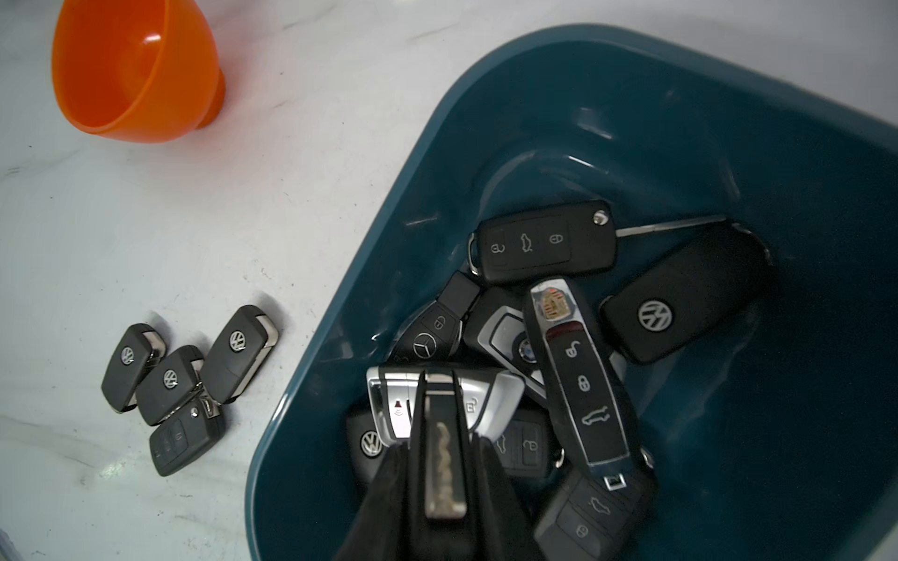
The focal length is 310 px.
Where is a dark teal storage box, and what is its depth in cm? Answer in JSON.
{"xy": [590, 111], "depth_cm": 13.5}
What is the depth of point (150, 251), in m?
0.259
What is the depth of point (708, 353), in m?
0.142
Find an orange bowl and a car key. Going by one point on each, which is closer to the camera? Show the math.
Orange bowl: at (138, 51), depth ~ 23.3 cm
Car key: at (553, 240), depth ~ 14.9 cm
Comparison: 14.9 < 23.3
Closer: car key
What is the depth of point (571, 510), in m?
0.143
